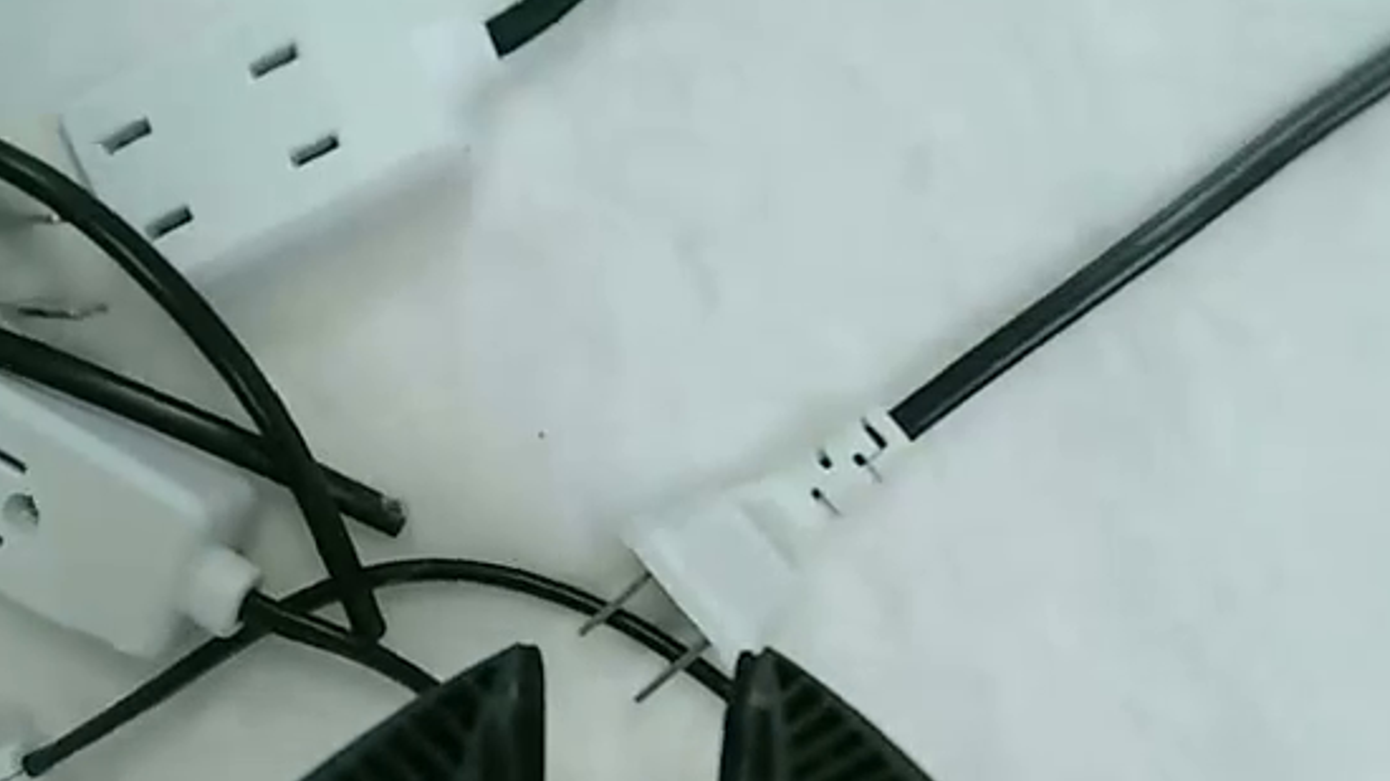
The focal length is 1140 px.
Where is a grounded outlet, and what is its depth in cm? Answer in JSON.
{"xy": [41, 509], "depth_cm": 16.5}
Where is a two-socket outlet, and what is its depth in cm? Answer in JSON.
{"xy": [271, 122], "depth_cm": 16.4}
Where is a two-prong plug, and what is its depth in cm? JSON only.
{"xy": [731, 562], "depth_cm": 17.0}
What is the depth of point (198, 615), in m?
0.172
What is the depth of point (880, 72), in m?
0.156
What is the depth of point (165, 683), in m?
0.178
